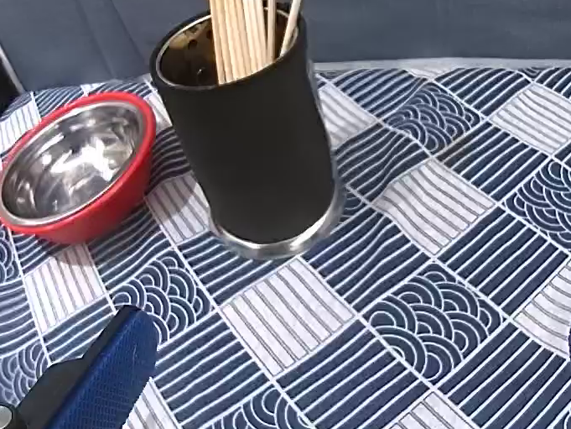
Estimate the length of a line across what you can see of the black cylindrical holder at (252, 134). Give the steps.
Actual span ≈ 9.7 cm
Edge pixels: (183, 148), (321, 117)
Span in pixels = √((321 − 183)² + (148 − 117)²) = 141 px
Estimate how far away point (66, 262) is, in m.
0.42
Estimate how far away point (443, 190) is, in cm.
42.7
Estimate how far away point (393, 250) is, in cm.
38.9
